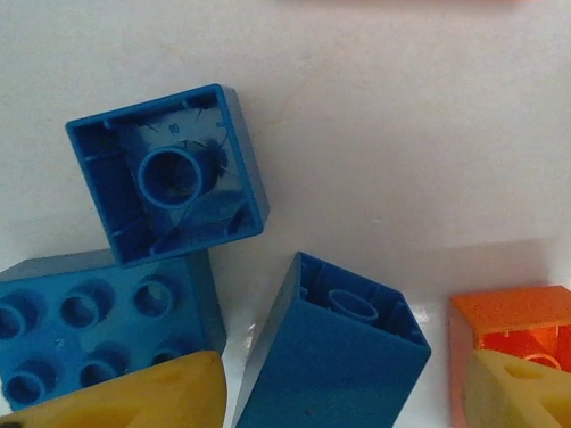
distance camera to the blue lego at (327, 372) = 9 centimetres.
